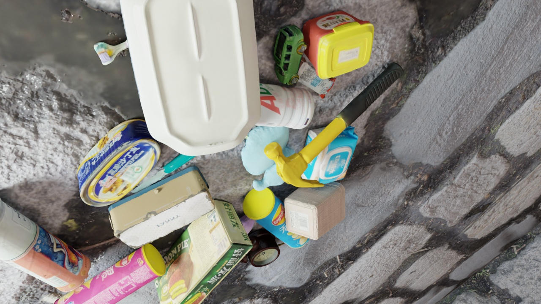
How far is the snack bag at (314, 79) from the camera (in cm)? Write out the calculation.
Edge pixels: (300, 63), (332, 87)
Physical span across the line of sight ≈ 6.7 cm
Apparent span = √((332 − 300)² + (87 − 63)²) = 40 px
Focal length ≈ 390 px
Depth = focal length × physical span ÷ apparent span = 390 × 6.7 ÷ 40 = 65.3 cm
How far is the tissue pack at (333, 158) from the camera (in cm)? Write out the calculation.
Edge pixels: (325, 127), (325, 183)
Physical span across the line of sight ≈ 11.4 cm
Apparent span = 183 − 127 = 56 px
Depth = focal length × physical span ÷ apparent span = 390 × 11.4 ÷ 56 = 79.4 cm
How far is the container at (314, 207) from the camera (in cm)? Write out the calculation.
Edge pixels: (284, 210), (345, 210)
Physical span across the line of sight ≈ 12.7 cm
Apparent span = 345 − 284 = 61 px
Depth = focal length × physical span ÷ apparent span = 390 × 12.7 ÷ 61 = 81.2 cm
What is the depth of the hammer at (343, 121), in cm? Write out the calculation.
Edge pixels: (270, 158), (403, 70)
Physical span across the line of sight ≈ 28.7 cm
Apparent span = √((403 − 270)² + (158 − 70)²) = 159 px
Depth = focal length × physical span ÷ apparent span = 390 × 28.7 ÷ 159 = 70.4 cm
